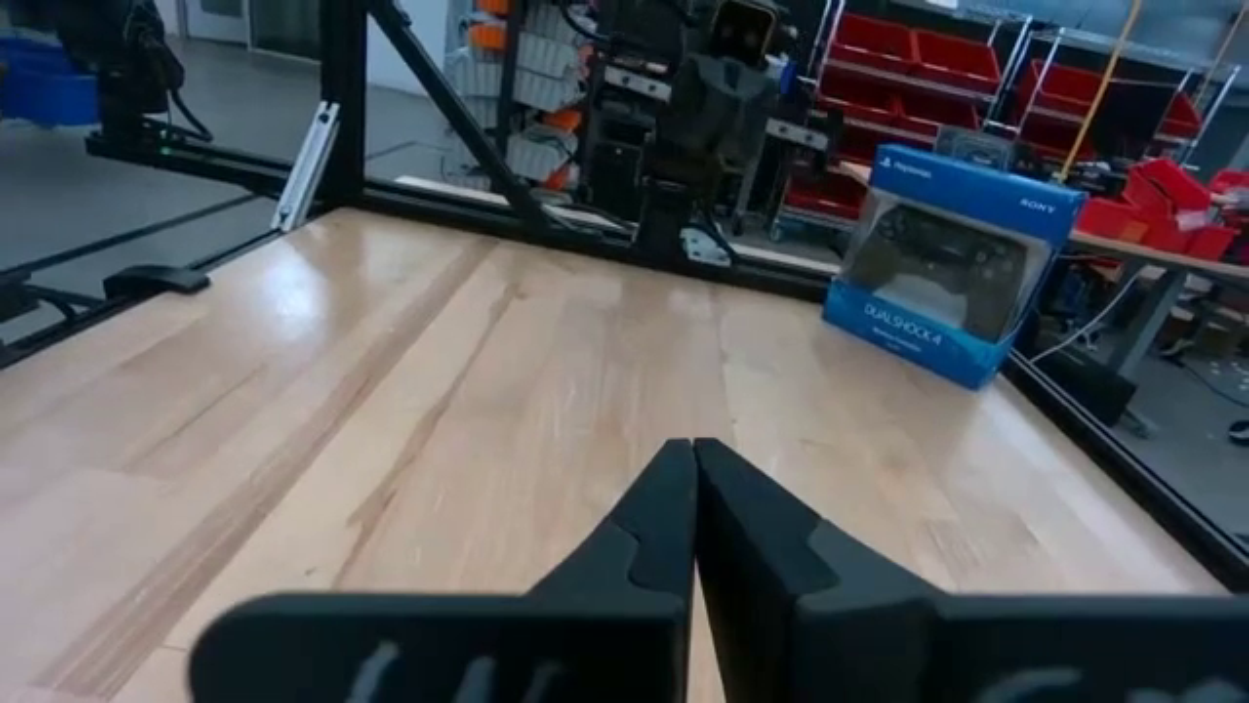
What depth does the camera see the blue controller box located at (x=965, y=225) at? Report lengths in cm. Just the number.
56.1
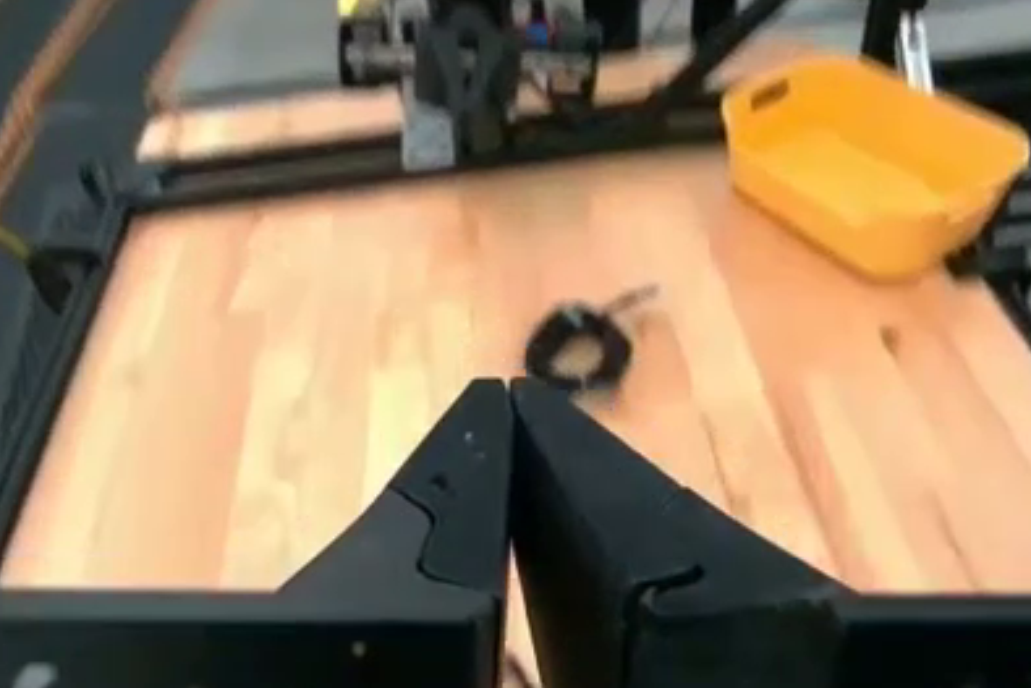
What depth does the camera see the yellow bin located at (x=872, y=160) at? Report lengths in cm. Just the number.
74.0
